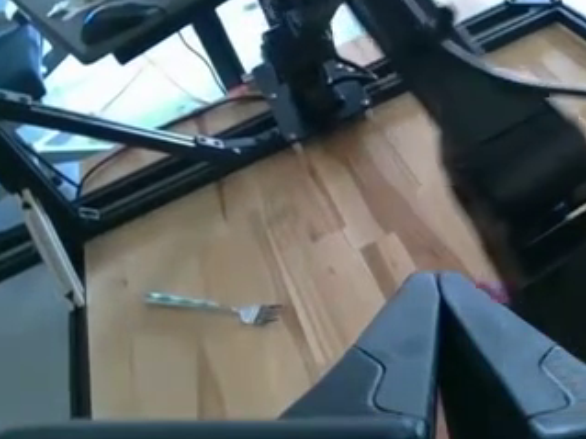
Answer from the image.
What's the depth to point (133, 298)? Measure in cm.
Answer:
It's roughly 74.1 cm from the lens.
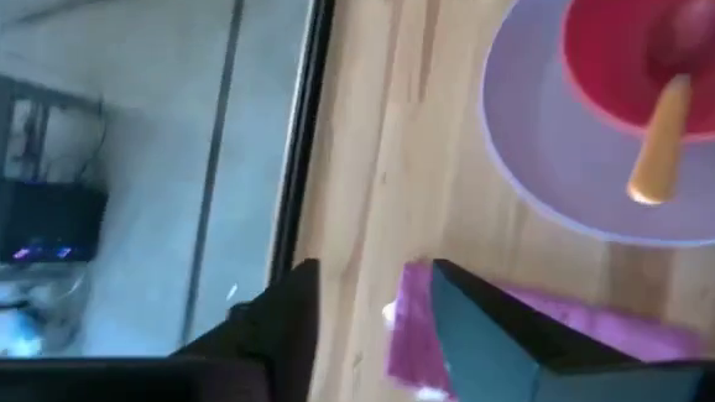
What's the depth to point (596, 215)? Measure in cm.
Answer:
It's roughly 30.9 cm from the lens.
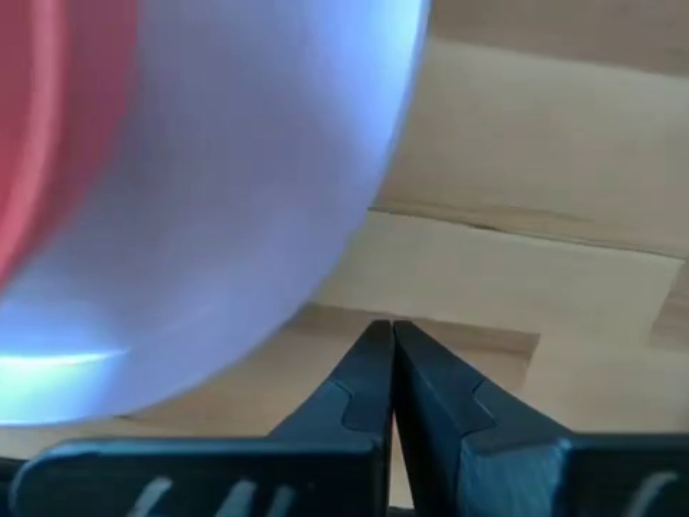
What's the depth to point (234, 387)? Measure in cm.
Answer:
It's roughly 18.2 cm from the lens.
